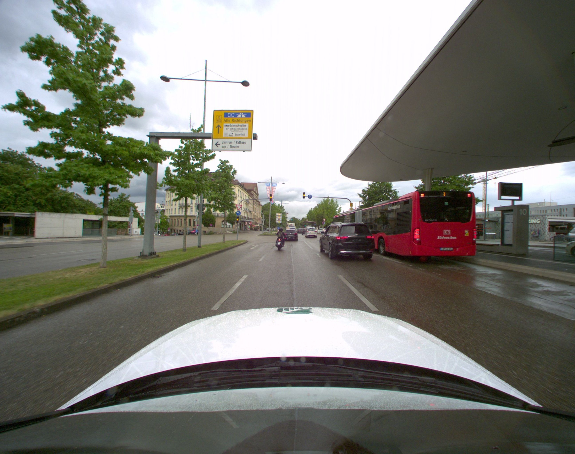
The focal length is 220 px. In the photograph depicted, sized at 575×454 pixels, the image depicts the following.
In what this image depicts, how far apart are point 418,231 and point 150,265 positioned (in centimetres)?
1070

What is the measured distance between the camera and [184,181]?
41.5 feet

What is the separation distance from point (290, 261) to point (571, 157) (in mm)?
23047

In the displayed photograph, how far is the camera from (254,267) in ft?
27.0

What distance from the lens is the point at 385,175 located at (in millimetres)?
23415

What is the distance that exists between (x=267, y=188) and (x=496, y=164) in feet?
130

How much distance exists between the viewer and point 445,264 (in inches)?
339

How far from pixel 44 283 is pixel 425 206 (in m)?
12.8

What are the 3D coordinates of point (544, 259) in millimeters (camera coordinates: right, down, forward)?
(10617, 1392, 9015)

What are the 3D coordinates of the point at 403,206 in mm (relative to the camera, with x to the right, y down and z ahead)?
(5055, -871, 9736)

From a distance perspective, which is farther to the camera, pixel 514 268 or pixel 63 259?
pixel 63 259

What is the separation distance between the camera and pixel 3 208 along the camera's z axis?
91.6ft

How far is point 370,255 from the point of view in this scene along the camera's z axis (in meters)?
10.0

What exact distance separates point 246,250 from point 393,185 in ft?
131

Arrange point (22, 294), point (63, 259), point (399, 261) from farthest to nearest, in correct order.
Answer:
1. point (63, 259)
2. point (399, 261)
3. point (22, 294)

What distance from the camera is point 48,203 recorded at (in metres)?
33.9

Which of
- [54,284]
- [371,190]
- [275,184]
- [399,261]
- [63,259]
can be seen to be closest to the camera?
[54,284]

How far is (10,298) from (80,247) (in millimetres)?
18683

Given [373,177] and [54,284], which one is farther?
[373,177]

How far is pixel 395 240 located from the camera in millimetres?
10361

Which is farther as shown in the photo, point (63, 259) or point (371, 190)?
point (371, 190)

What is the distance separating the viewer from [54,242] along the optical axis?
22.8m

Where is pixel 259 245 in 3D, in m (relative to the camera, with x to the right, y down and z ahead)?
(-2.80, 1.71, 18.71)
